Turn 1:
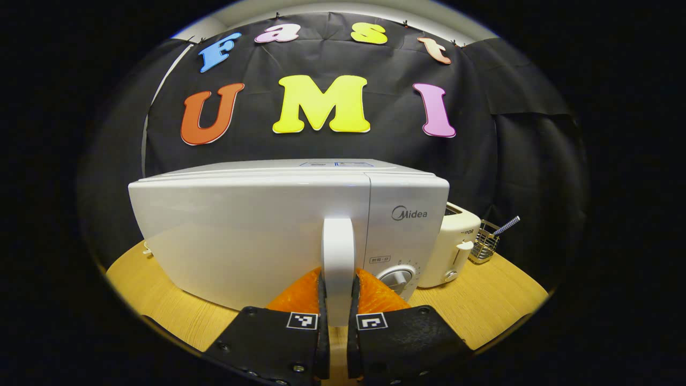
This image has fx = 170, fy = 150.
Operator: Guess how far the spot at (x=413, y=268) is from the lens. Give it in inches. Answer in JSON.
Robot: {"value_in": 5.6}
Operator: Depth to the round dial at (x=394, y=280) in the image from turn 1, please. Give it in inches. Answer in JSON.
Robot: {"value_in": 5.4}
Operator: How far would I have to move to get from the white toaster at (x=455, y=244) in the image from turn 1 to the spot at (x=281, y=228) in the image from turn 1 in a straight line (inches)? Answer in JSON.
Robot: {"value_in": 9.6}
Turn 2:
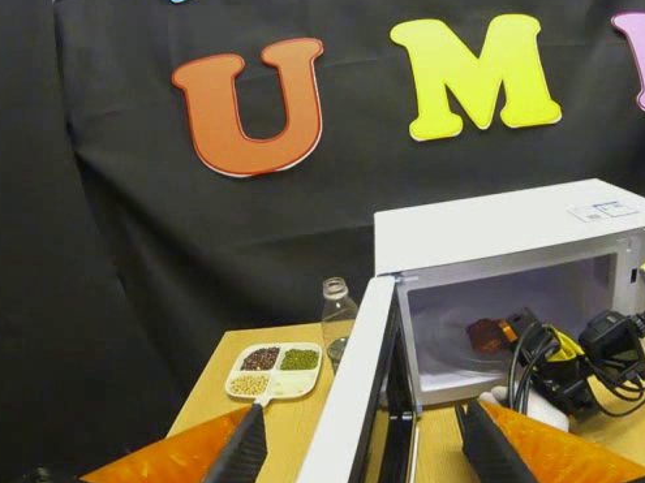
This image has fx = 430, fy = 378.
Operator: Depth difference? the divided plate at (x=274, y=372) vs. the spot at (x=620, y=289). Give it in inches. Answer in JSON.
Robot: {"value_in": 8.7}
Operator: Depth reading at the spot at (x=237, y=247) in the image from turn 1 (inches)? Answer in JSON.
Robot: {"value_in": 4.6}
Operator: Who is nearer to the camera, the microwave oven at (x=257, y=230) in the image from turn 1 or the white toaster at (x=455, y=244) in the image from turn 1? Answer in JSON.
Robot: {"value": "microwave oven"}
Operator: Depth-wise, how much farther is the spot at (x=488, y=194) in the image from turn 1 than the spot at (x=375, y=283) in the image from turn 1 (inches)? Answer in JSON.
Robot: {"value_in": 20.4}
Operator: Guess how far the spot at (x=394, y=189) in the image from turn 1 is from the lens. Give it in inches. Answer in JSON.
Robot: {"value_in": 4.4}
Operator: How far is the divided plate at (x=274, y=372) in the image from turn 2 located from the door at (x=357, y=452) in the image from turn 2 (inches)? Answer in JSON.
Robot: {"value_in": 17.9}
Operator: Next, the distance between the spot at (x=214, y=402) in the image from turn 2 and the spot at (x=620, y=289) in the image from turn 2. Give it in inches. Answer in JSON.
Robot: {"value_in": 23.3}
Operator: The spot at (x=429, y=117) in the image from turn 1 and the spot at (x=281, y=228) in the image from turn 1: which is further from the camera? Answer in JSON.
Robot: {"value": "spot at (x=429, y=117) in the image from turn 1"}
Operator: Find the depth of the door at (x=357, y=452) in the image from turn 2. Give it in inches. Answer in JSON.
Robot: {"value_in": 7.4}
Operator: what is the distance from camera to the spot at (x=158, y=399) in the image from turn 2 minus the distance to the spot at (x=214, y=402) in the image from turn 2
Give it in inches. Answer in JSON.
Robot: {"value_in": 10.4}
